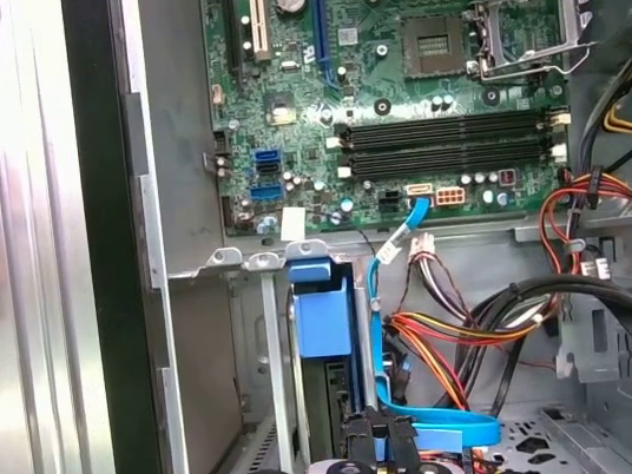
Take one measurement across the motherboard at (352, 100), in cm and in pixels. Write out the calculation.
Physical size ~ 24.5 cm
Edge pixels: (211, 110), (564, 87)
Size in the image = sqrt((564 - 211)**2 + (110 - 87)**2) = 354 px
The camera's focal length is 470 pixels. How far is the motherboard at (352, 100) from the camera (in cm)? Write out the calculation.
Depth = focal length * physical size / size in the image = 470 * 24.5 / 354 = 32.5 cm
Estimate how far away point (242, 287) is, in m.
0.35
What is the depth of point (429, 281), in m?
0.32
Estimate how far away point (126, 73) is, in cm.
18.0
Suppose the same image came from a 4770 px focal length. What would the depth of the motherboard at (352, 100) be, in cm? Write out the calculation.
Depth = focal length * physical size / size in the image = 4770 * 24.5 / 354 = 330.1 cm
